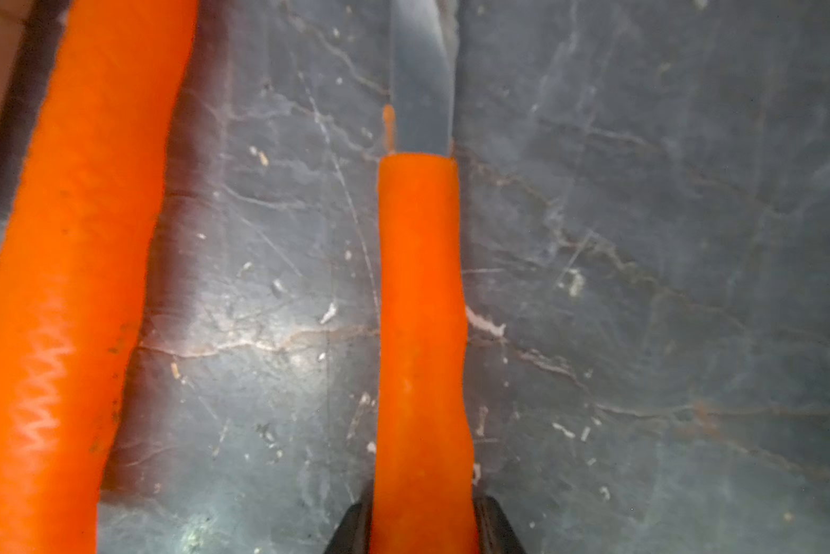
Quick sanity check: is the orange-handled sickle at (10,533) closer than 5 cm to the end effector tips? no
